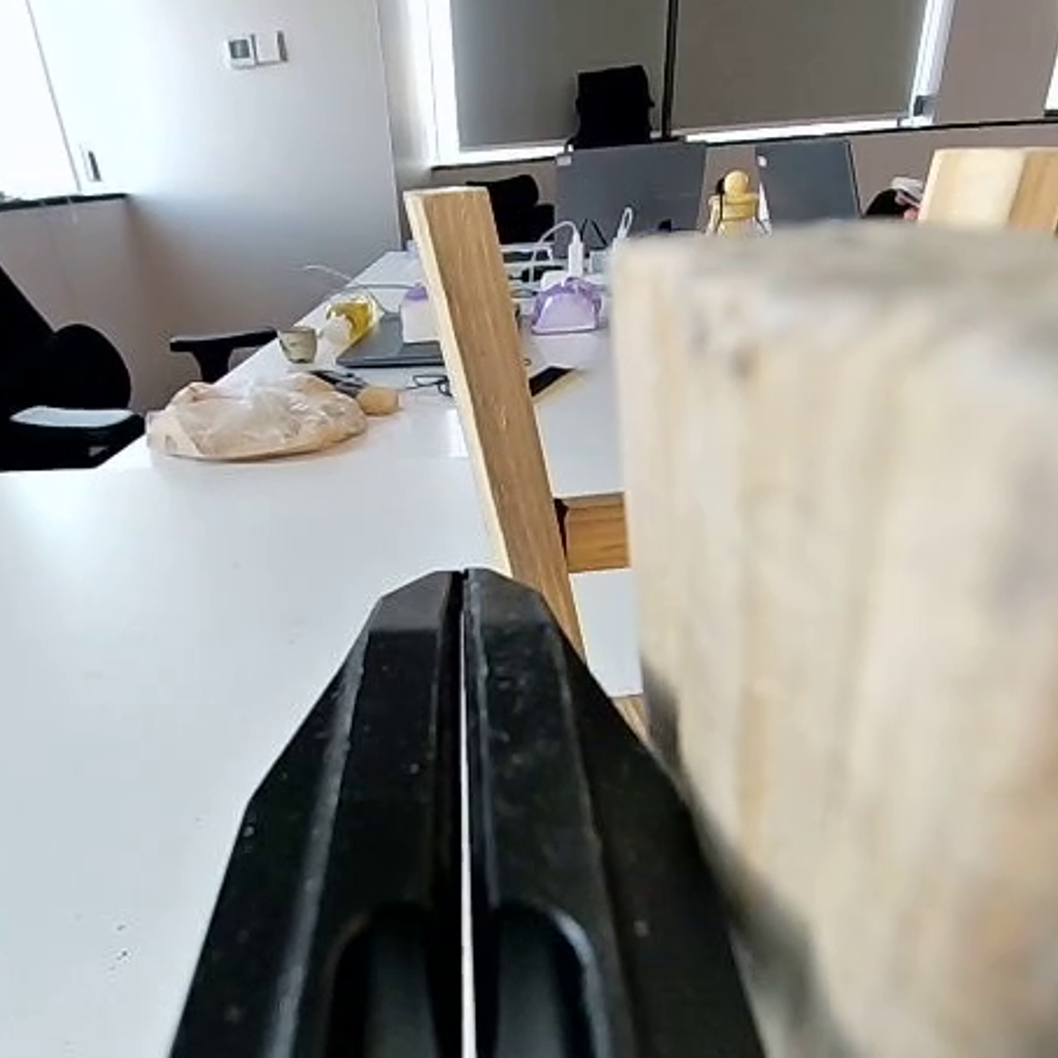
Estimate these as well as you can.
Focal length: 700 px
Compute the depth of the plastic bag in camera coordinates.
approximately 681mm
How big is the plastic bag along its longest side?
approximately 205mm
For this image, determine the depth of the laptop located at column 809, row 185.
approximately 857mm
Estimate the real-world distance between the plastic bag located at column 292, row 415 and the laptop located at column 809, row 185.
approximately 687mm
